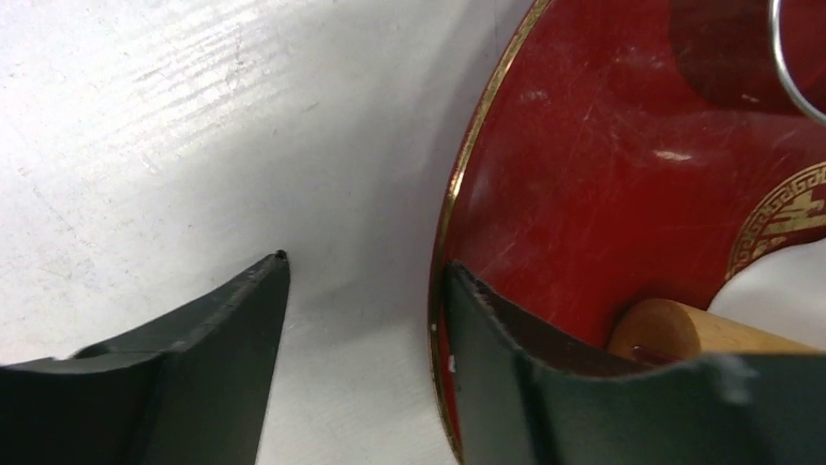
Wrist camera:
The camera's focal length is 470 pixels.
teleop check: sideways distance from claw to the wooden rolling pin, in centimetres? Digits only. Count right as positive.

10

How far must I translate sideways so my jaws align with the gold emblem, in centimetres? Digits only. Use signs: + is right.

16

